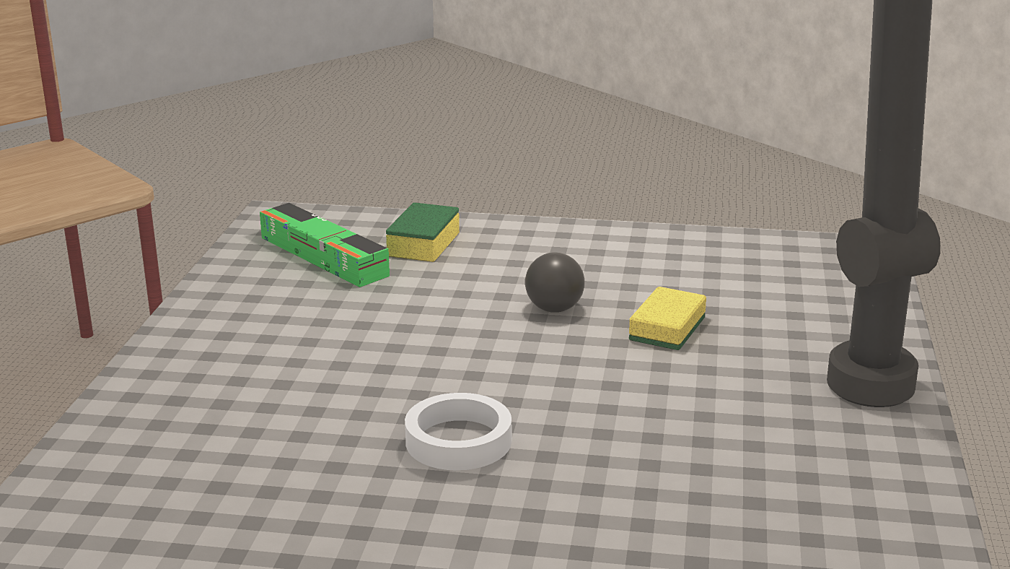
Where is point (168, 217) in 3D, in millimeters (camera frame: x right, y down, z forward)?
(-907, -180, 3680)

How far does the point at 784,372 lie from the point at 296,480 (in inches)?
20.15

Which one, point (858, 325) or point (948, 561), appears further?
point (858, 325)

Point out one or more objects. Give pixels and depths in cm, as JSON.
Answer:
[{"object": "box", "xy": [325, 244], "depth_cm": 161.4}]

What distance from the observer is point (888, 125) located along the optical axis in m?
1.241

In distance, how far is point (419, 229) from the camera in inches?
65.07

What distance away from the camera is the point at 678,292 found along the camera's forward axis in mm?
1509

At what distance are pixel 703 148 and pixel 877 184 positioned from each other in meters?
2.924

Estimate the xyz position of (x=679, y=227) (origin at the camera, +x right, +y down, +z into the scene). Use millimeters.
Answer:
(224, -72, 1746)

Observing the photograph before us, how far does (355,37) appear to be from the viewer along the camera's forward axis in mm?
5101

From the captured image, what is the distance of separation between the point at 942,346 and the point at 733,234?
144.2 centimetres

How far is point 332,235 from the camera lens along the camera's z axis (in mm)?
1636

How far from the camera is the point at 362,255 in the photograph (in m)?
1.582

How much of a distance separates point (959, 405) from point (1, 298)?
7.116 ft

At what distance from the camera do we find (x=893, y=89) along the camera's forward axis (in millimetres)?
1228

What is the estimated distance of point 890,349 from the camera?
132.6cm

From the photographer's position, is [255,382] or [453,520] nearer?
[453,520]

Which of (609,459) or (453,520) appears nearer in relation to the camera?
(453,520)
